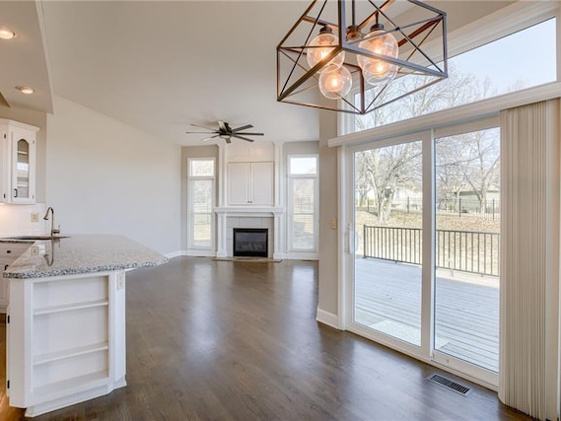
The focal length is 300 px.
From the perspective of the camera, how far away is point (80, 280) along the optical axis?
2.21 m

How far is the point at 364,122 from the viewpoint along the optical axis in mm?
3181

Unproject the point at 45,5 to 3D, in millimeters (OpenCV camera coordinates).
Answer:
(-2044, -1791, 2710)

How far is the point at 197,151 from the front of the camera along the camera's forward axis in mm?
8365

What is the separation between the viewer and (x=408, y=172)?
9.25 feet

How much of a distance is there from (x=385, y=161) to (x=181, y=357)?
2.69 meters

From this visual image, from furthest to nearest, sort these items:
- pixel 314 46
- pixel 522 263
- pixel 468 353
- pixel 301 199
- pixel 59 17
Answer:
pixel 301 199, pixel 59 17, pixel 468 353, pixel 522 263, pixel 314 46

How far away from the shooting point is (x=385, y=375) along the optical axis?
244cm

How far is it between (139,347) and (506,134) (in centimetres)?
356

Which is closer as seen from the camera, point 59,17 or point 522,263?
point 522,263

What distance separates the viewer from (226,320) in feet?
11.9

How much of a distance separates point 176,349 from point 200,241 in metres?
5.66

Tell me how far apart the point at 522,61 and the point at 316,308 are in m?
3.22

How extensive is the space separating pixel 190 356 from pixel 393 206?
2375 mm

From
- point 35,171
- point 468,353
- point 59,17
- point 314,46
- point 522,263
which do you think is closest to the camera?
point 314,46

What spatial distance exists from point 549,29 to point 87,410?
3.95 m

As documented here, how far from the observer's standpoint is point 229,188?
824cm

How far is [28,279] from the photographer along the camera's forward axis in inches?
77.6

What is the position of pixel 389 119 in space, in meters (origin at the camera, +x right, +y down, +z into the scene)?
(1.07, -0.88, 2.92)

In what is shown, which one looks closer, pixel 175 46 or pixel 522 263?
pixel 522 263

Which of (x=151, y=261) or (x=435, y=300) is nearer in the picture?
(x=151, y=261)

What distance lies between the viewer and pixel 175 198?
8.25 m

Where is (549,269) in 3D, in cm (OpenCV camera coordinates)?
(168, 37, 185)
